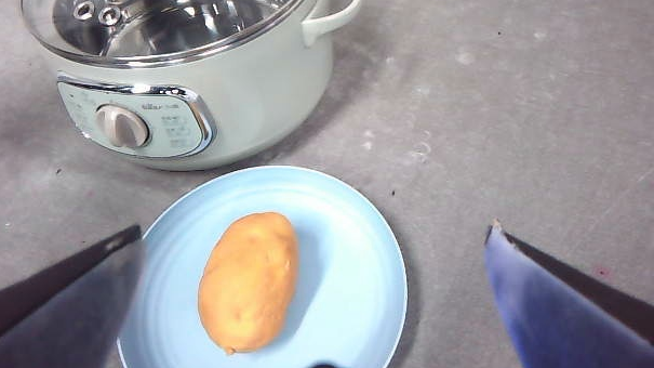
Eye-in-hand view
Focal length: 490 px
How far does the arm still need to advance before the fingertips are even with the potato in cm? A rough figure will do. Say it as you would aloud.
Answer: Fourteen centimetres.
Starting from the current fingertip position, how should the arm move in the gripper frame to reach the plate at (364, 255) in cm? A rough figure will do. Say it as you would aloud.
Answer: Four centimetres right; fourteen centimetres down; twenty centimetres forward.
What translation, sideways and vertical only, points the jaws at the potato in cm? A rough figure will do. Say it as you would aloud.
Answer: Four centimetres left; twelve centimetres down.
